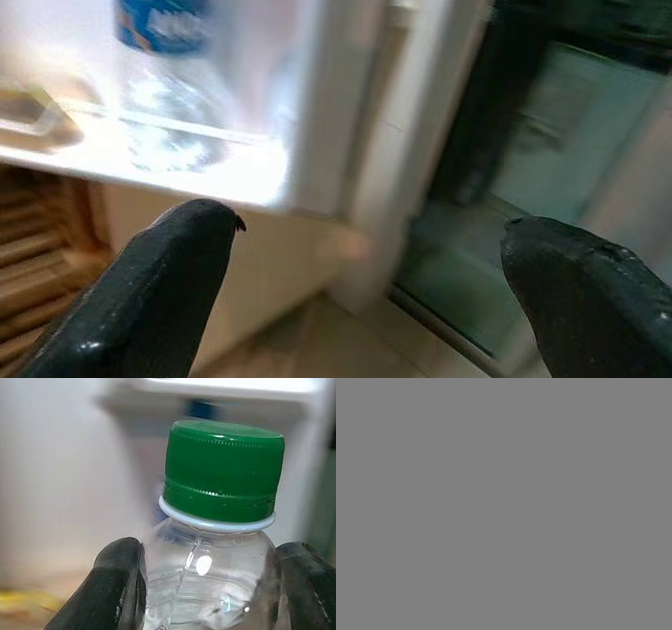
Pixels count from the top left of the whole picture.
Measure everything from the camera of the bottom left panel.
Along the camera's viewing axis, point x=175, y=601 is 8.6 centimetres out.
Seen from the camera, point x=239, y=615 lies at a depth of 8.7 centimetres.
The camera's distance to point x=185, y=573 comes out to 8.5 centimetres.
The distance of point x=190, y=569 from point x=175, y=601 is about 0.9 centimetres.
The scene depth at point x=101, y=589 is 6.8 centimetres.
